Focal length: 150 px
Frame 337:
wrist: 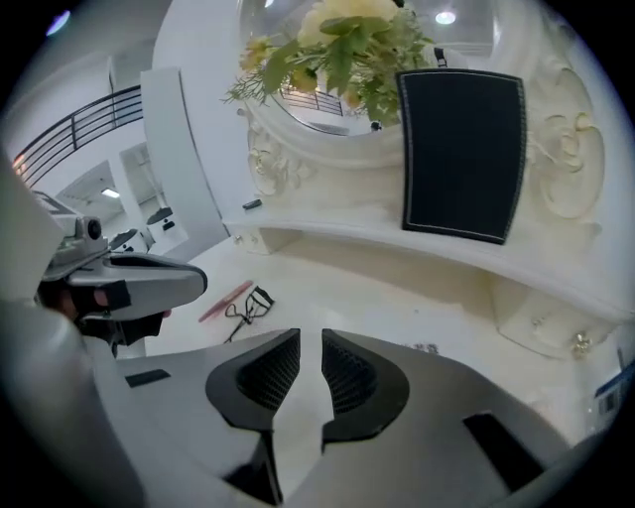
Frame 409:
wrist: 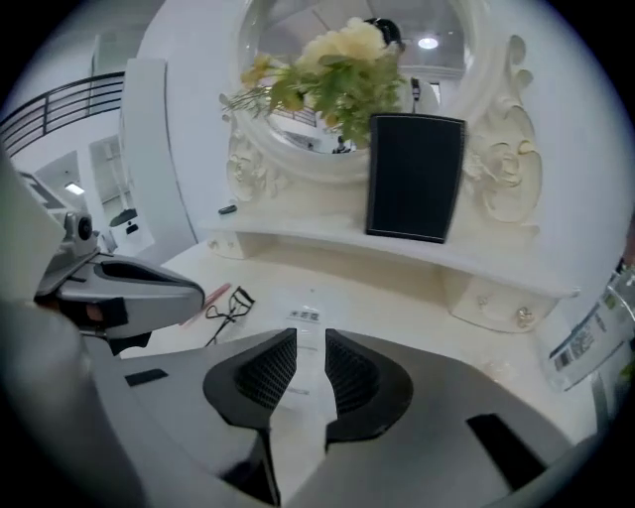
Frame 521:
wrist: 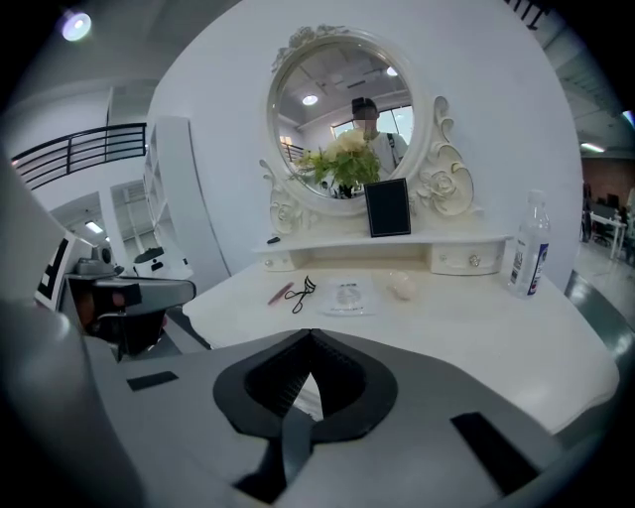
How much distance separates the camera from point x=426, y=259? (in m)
0.33m
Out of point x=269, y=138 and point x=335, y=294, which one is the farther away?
point x=269, y=138
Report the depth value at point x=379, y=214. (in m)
0.30m
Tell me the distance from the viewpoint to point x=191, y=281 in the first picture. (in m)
0.10m
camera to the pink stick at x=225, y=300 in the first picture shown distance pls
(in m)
0.22m
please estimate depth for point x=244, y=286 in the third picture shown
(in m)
0.46m
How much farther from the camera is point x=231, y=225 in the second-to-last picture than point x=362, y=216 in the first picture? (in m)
0.09m
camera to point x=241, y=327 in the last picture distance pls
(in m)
0.27m
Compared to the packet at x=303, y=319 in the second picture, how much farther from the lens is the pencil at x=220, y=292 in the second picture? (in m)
0.05m
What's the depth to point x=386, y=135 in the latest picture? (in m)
0.32m
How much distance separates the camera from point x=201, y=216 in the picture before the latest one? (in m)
0.65m
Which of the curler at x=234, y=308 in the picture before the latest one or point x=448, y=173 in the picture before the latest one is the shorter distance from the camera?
point x=448, y=173 in the picture before the latest one
